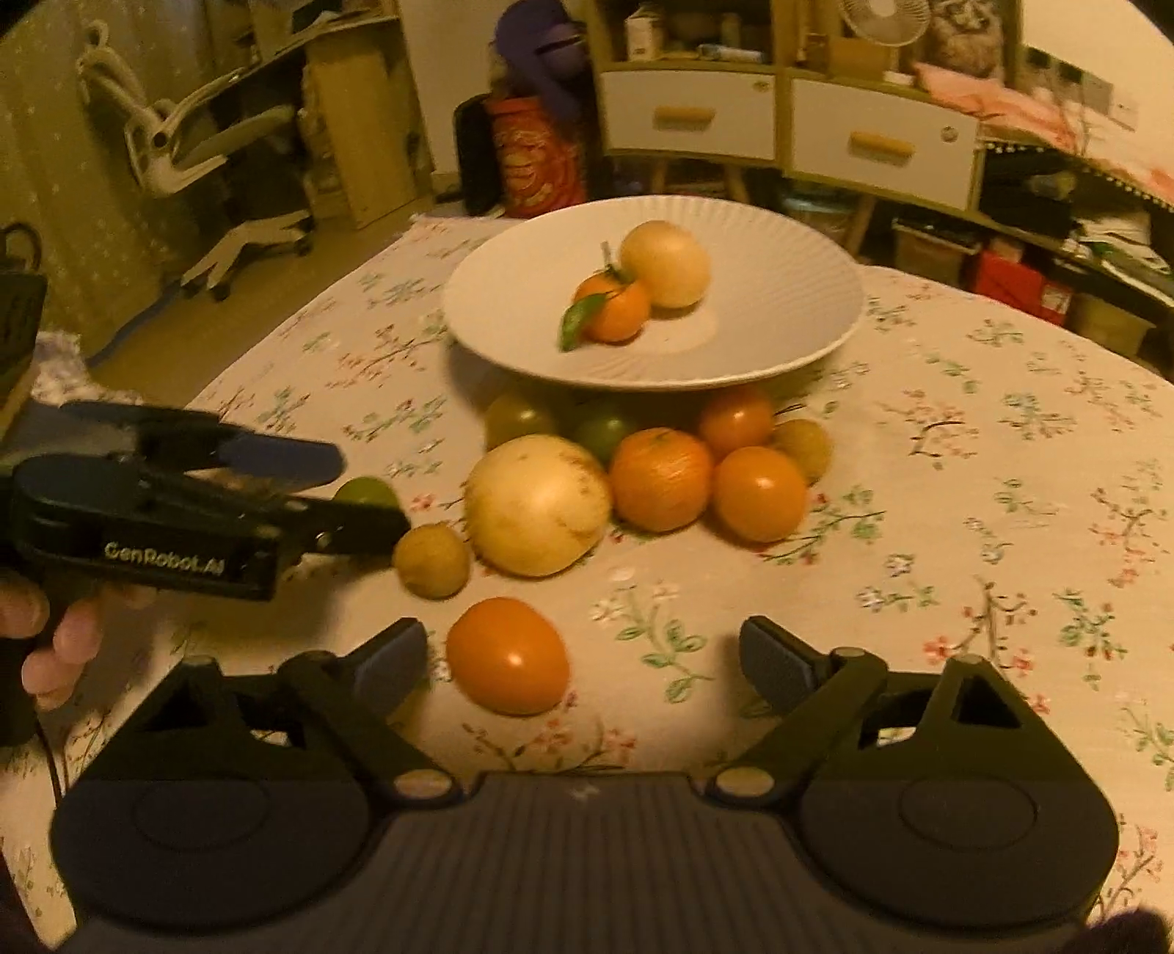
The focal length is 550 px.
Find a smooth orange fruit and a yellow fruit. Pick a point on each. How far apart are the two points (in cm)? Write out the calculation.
Smooth orange fruit: at (662, 472), depth ≈ 18.4 cm
Yellow fruit: at (805, 442), depth ≈ 19.1 cm
Difference across the image ≈ 5.7 cm
Depth difference = 19.1 - 18.4 = 0.7 cm
Distance = sqrt(difference across the image^2 + depth difference^2) = sqrt(5.7^2 + 0.7^2) = 5.7 cm
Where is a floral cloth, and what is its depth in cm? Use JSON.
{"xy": [992, 505], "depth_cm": 17.9}
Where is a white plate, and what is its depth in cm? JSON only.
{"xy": [784, 299], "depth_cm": 25.9}
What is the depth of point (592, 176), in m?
1.236
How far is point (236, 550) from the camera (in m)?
0.124
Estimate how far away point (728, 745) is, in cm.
14.1
